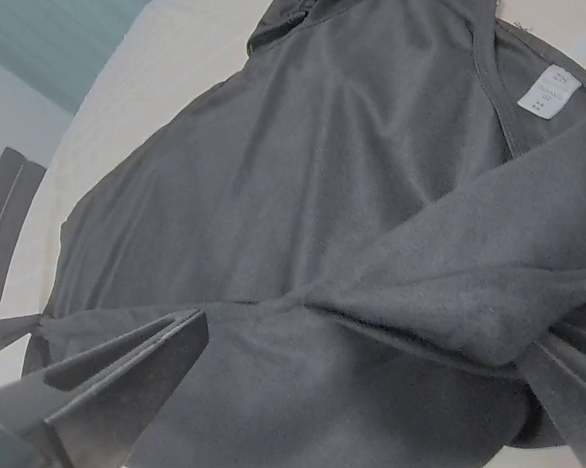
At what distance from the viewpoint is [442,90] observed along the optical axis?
14.1cm

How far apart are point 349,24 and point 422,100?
114mm

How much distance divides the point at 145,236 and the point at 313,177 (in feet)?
0.583

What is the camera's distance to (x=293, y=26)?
0.821 feet

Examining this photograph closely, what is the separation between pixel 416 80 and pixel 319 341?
14.5cm

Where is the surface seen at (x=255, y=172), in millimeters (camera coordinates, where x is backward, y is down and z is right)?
(-216, -42, -26)

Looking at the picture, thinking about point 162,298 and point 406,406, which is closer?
point 406,406

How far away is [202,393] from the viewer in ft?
0.576

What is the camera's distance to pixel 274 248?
183 mm

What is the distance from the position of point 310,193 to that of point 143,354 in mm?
126

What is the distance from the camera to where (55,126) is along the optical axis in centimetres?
202.0

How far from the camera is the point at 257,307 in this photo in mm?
175

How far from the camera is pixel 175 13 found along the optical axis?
2.060 feet

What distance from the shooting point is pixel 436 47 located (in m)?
0.146

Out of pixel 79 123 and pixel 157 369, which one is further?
pixel 79 123

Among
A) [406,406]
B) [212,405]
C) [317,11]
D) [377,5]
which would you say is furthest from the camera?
[317,11]

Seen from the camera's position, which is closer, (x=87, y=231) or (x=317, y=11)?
(x=317, y=11)

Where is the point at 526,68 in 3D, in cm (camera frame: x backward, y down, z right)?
(-12.3, -8.3, 12.4)

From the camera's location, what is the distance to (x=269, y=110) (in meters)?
0.229

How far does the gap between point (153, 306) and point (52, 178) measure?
2.223ft

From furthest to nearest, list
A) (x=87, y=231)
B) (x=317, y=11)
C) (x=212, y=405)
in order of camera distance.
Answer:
1. (x=87, y=231)
2. (x=317, y=11)
3. (x=212, y=405)

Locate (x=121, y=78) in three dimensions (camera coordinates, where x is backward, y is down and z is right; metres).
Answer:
(-0.642, -0.340, -0.416)

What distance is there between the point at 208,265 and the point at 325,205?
0.304 feet
